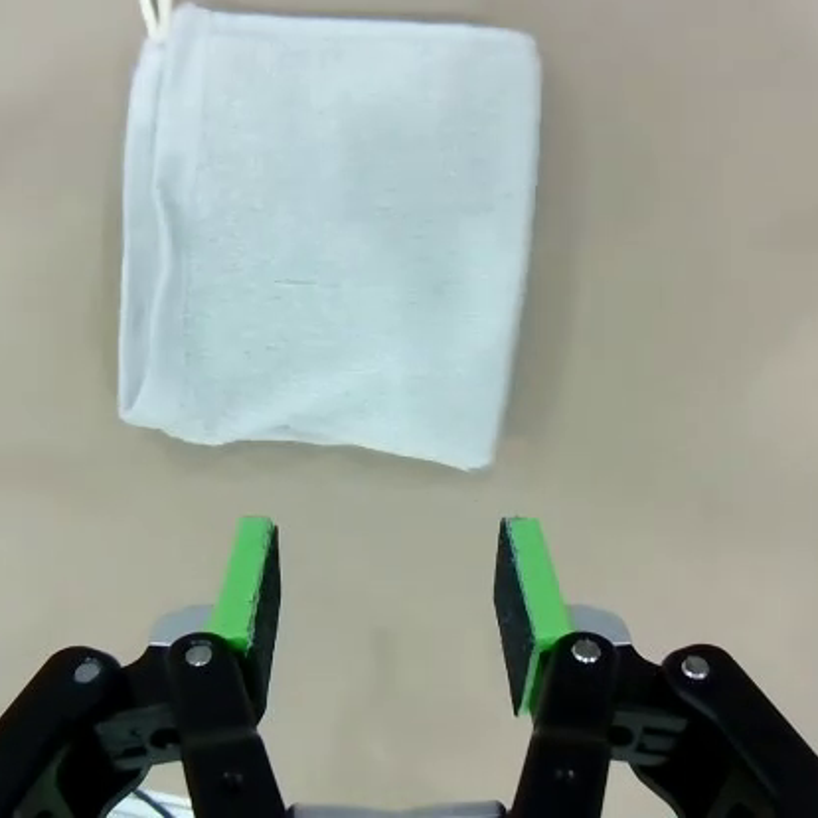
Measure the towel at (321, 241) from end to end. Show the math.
Real size: about 19.0 cm
Edge pixels: (302, 441), (344, 18)
Size in pixels = sqrt((344 - 302)^2 + (441 - 18)^2) = 425 px
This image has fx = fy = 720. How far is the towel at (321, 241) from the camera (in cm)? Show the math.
Distance = focal length * real size / size in pixels = 720 * 19.0 / 425 = 32.2 cm
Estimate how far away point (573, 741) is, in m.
0.080
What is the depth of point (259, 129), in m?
0.298
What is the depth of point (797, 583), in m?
0.334
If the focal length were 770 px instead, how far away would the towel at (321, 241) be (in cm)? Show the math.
Distance = focal length * real size / size in pixels = 770 * 19.0 / 425 = 34.4 cm
